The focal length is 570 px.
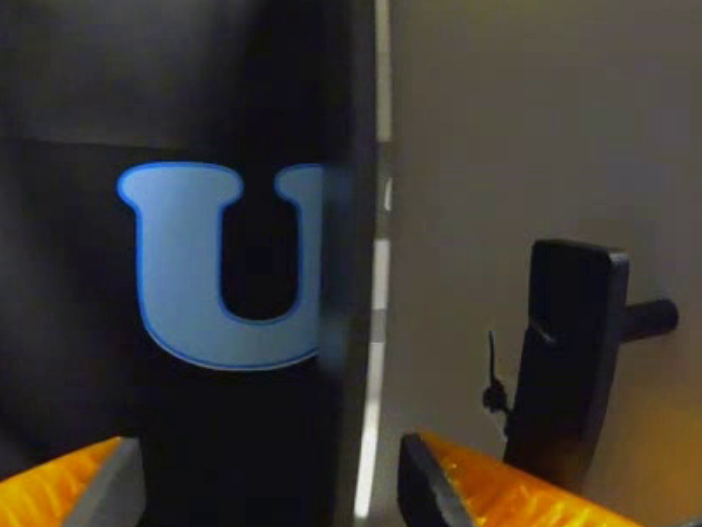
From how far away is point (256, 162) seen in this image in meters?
0.687

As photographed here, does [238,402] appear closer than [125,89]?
No

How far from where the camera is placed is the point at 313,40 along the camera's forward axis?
0.675 metres

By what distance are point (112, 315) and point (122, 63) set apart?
37.8cm

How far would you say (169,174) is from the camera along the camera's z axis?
66.7 cm

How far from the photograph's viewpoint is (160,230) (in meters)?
0.676

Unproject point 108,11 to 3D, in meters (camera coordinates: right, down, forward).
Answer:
(-0.314, -0.372, 0.608)

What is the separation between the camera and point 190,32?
2.097 feet

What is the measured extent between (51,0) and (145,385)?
0.614 metres

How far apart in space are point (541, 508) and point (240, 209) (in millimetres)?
629

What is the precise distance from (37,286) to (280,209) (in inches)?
13.56

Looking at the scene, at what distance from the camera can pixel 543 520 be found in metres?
0.104

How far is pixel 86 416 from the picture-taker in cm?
69.4

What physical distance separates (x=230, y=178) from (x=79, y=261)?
235mm

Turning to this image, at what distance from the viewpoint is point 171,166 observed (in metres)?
0.666

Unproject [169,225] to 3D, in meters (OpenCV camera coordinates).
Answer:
(-0.230, -0.052, 0.677)

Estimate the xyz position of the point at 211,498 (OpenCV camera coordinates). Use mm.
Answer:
(-196, 417, 767)

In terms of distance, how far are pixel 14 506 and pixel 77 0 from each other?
734 mm

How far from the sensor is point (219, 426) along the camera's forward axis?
2.435 feet
